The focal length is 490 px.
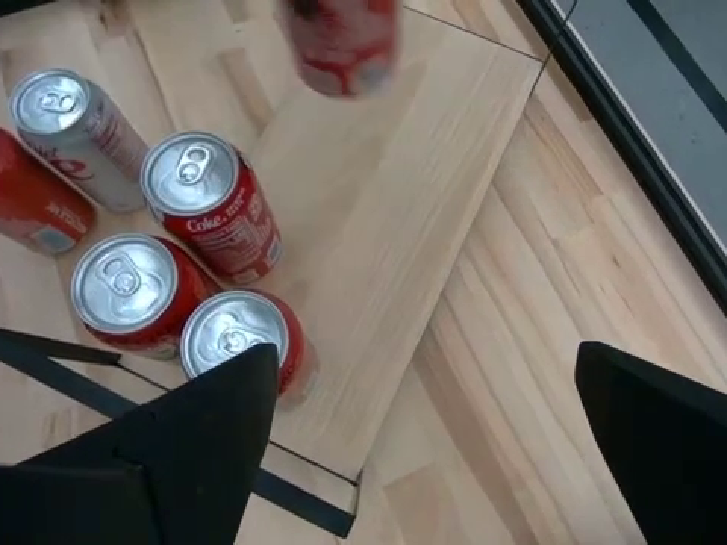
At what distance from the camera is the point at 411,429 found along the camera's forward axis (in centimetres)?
40.0

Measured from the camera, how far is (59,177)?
407 millimetres

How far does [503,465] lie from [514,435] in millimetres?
26

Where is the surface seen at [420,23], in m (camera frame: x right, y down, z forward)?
(0.055, -0.238, 0.469)

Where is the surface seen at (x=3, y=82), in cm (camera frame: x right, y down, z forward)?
(-35.4, -18.8, 50.2)

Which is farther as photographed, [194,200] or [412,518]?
[412,518]

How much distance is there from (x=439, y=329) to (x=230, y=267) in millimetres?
184

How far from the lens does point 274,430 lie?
0.36 m

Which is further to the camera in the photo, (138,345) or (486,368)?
(486,368)

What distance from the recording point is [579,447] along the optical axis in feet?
1.29

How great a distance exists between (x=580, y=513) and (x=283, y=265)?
30.8 centimetres

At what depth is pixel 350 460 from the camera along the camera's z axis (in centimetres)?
35.3

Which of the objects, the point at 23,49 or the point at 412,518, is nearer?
the point at 412,518

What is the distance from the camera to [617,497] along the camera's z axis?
382 mm

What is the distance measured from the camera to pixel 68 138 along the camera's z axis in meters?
0.35

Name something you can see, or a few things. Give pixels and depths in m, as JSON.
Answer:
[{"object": "held can", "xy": [346, 37], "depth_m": 0.242}]

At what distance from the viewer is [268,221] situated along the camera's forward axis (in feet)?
1.15

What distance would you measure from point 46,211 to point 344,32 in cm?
29.3
